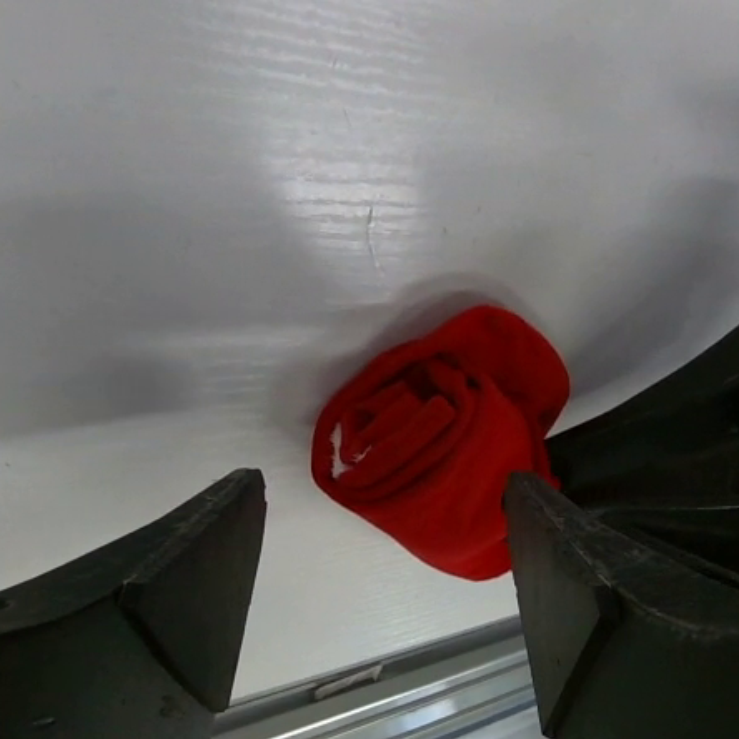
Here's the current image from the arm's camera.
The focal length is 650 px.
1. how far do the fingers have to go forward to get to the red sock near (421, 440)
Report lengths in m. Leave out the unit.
0.020
